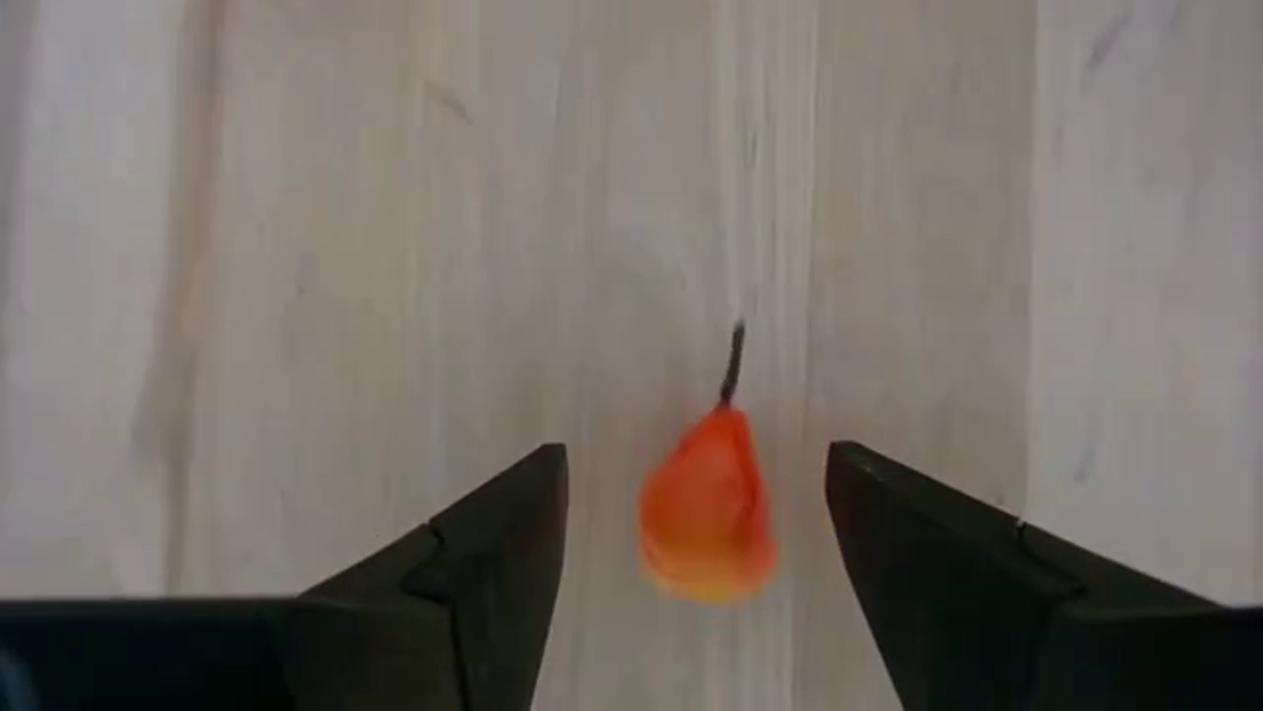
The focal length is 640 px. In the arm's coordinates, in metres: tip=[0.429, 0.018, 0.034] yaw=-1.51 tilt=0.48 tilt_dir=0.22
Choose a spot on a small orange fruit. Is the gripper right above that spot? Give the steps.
Small orange fruit: at (705, 508)
Spot straight below the gripper: (695, 462)
Error right in the picture ≈ 0.003 m
Error up in the picture ≈ -0.008 m
Picture right, in the arm's axes = (cos(yaw), sin(yaw)) = (cos(-1.51), sin(-1.51)) = (0.061, -0.998)
Picture up, in the arm's axes = (-sin(yaw), cos(yaw)) = (0.998, 0.061)
Move = error right * picture right + error up * picture up = 0.003 * (0.061, -0.998) + (-0.008) * (0.998, 0.061) = (-0.008, -0.003) m
Goal = tip + move = (0.429, 0.018) + (-0.008, -0.003) = (0.421, 0.015) m
Distance to move = sqrt((-0.008)^2 + (-0.003)^2) = 0.009 m
Lined up (within 0.02 m)? 0.009 < 0.02, so yes
